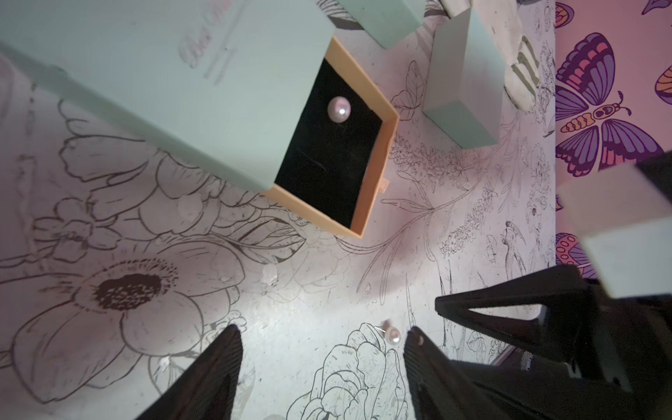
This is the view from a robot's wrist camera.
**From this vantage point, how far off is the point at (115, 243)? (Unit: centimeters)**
10.5

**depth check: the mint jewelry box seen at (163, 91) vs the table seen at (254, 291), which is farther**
table

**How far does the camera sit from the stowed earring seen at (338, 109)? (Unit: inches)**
5.4

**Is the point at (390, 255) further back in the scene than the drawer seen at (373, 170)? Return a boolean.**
True

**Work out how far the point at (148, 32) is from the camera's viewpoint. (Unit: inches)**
3.2

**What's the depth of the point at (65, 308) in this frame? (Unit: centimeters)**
9.6

